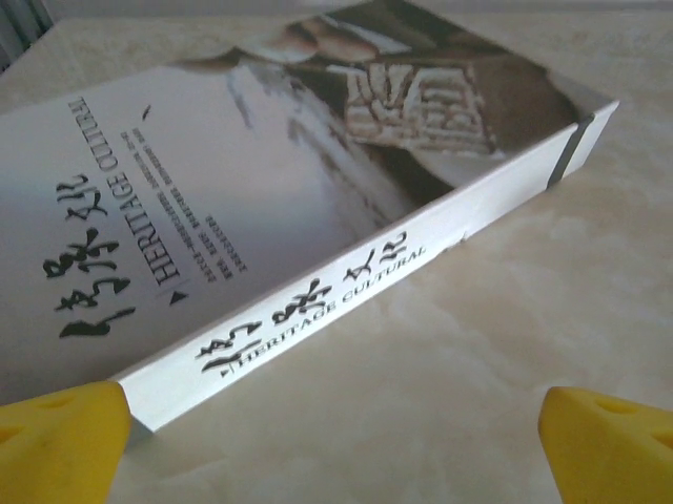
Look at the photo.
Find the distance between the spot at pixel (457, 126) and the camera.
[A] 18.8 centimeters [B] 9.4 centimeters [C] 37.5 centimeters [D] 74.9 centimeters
A
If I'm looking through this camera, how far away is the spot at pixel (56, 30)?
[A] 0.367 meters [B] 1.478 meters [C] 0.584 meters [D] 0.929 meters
A
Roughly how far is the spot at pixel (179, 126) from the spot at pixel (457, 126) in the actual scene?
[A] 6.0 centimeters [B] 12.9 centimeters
B
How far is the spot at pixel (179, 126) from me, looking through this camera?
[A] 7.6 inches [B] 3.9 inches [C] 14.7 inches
A
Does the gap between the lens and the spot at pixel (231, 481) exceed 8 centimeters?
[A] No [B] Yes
B
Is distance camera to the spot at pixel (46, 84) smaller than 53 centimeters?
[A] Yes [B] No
A
